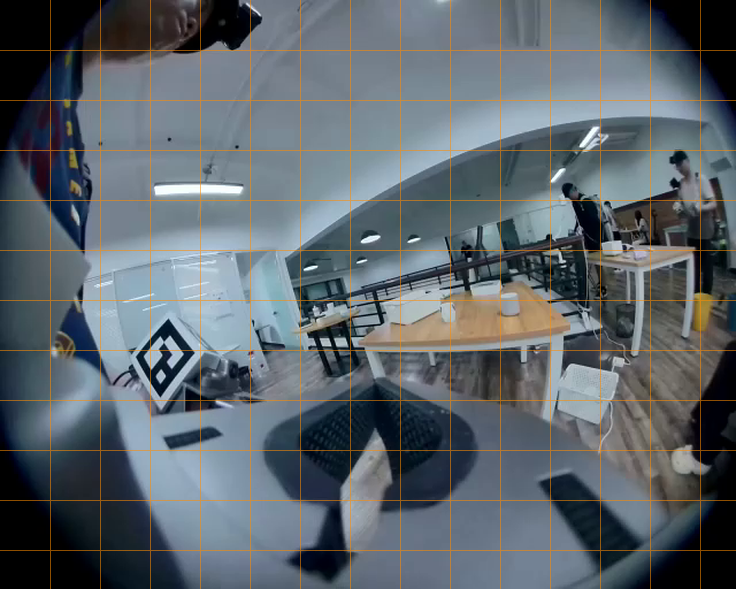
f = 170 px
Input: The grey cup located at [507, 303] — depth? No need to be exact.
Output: approximately 0.7 metres
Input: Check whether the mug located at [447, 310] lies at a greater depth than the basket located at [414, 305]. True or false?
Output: false
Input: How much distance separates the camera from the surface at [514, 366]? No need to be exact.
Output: approximately 1.3 metres
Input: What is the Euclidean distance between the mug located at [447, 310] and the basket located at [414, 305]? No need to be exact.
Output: approximately 0.2 metres
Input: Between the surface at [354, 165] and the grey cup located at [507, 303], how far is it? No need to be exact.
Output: approximately 2.6 metres
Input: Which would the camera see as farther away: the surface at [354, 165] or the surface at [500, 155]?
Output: the surface at [500, 155]
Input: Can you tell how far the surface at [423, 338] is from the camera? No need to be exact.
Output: approximately 0.8 metres
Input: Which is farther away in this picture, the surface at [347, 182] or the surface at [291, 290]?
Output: the surface at [291, 290]
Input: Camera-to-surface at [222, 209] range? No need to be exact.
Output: approximately 2.5 metres
